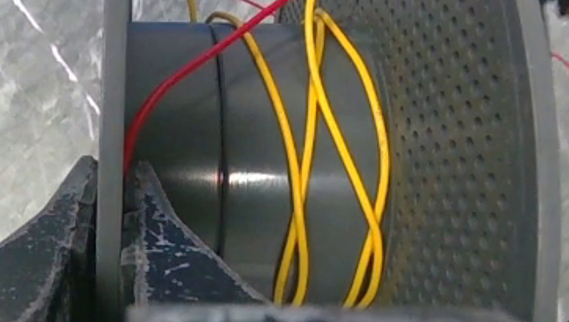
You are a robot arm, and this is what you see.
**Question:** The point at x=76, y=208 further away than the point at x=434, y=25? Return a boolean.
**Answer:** False

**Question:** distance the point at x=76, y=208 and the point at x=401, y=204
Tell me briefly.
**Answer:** About 7.5 centimetres apart.

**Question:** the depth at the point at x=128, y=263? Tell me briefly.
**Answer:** Looks like 9.0 centimetres.

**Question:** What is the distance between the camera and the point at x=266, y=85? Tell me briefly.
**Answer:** 16.4 centimetres.

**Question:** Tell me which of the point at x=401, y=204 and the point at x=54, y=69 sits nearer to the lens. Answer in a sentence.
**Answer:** It looks like the point at x=401, y=204 is nearer.

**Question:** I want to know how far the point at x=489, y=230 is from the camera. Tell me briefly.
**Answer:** 12.6 centimetres or so.

